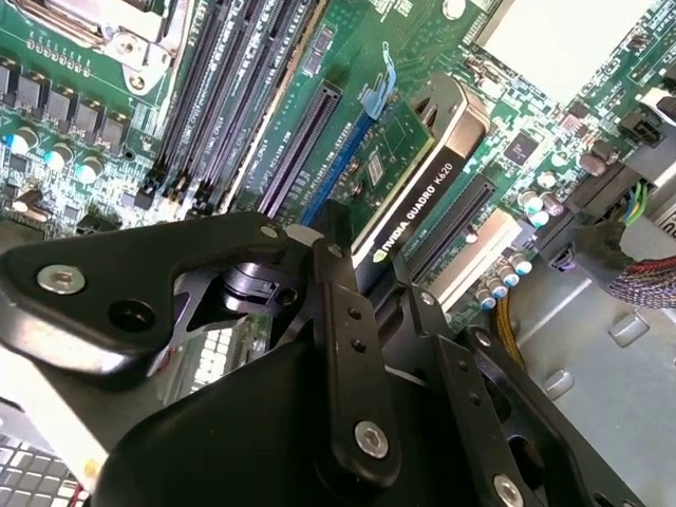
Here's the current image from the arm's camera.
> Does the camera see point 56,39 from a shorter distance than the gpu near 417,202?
No.
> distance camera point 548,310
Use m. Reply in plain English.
Roughly 0.206m.
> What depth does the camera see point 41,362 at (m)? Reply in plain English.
It's roughly 0.062m from the lens.
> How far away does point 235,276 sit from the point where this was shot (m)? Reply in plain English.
It's about 0.103m away.
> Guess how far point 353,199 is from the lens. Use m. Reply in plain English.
Close to 0.154m.
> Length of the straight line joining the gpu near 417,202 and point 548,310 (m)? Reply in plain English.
About 0.121m, straight-line.
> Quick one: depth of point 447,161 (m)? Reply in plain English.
0.120m.
